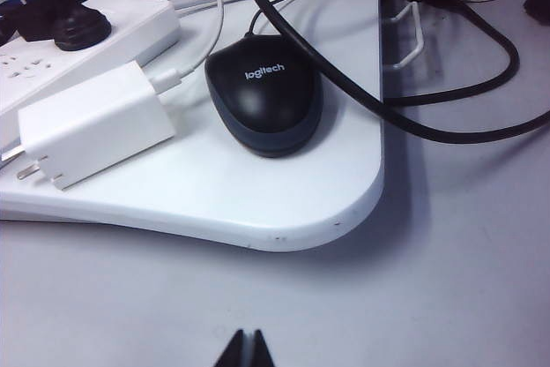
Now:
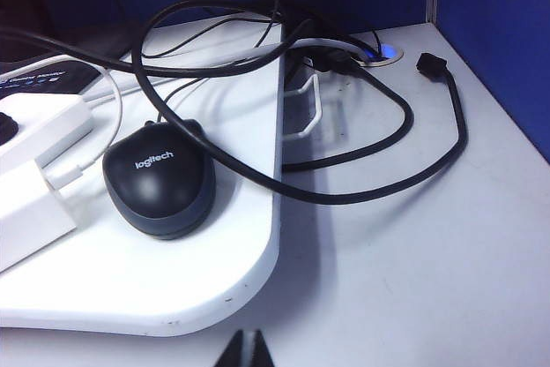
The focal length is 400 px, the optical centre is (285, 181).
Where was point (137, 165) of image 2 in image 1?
[246, 75]
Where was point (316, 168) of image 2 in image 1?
[408, 106]
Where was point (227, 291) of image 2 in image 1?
[336, 215]
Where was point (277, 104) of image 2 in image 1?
[378, 30]
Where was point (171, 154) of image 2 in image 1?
[282, 67]
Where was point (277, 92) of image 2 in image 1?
[377, 16]
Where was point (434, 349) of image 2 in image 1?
[537, 303]
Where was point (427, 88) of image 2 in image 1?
[535, 32]
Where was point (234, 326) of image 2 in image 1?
[321, 253]
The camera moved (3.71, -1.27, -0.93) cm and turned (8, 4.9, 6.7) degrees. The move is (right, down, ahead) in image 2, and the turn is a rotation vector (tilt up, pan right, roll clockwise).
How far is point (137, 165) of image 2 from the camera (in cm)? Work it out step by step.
In image 1: (246, 75)
Lens distortion: small
Corrected for the turn = (246, 75) rotated by (-8, -4.9, -6.7) degrees = (204, 139)
Disparity in x = 204 − 137 = 67 px
Pixels from centre = 204 − 285 = -81 px
Depth = (focal length × move right − pixels from centre × move ahead) / disparity = (400 × 3.71 − (-81) × (-0.93)) / 67 = (1484 − 75.33) / 67 = 1408.67 / 67 = 21.0 cm
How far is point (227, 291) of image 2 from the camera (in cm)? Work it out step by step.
In image 1: (336, 215)
Lens distortion: small
Corrected for the turn = (336, 215) rotated by (-8, -4.9, -6.7) degrees = (309, 267)
Disparity in x = 309 − 227 = 82 px
Pixels from centre = 309 − 285 = 24 px
Depth = (focal length × move right − pixels from centre × move ahead) / disparity = (400 × 3.71 − 24 × (-0.93)) / 82 = (1484 − (-22.32)) / 82 = 1506.32 / 82 = 18.4 cm
